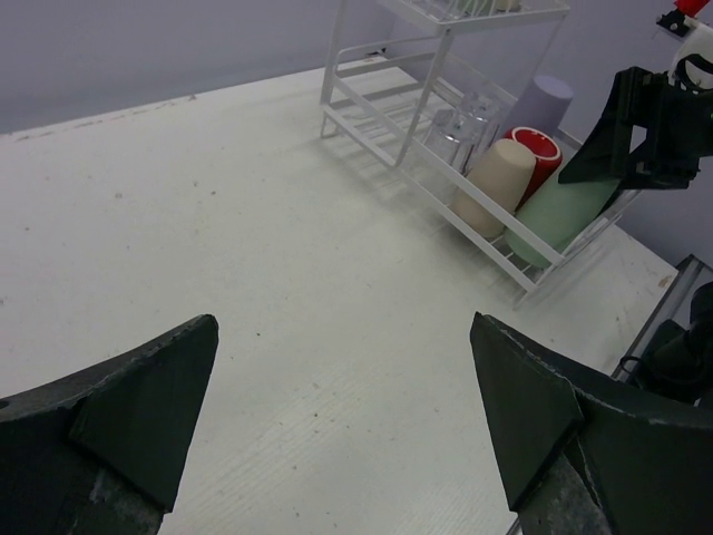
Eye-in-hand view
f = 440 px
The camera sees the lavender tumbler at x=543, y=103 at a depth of 58.5 cm.
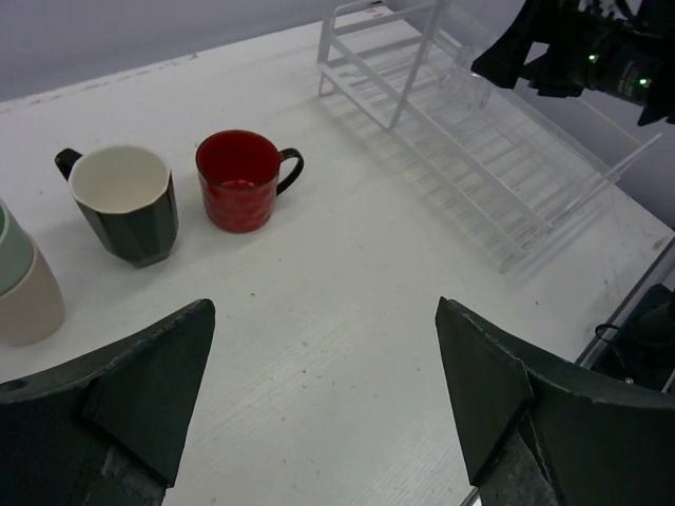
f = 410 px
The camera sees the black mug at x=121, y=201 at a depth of 36.2 cm.
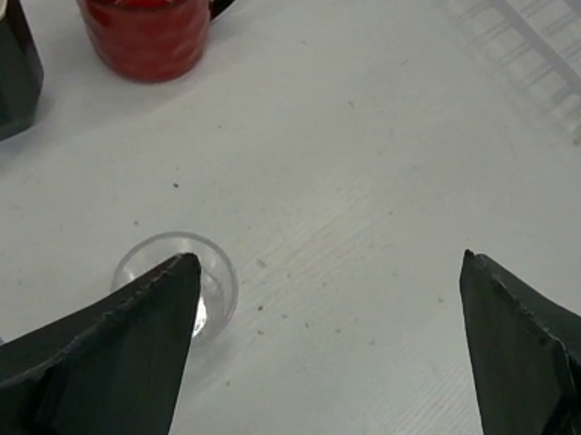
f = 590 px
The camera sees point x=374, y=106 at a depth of 45.2 cm.
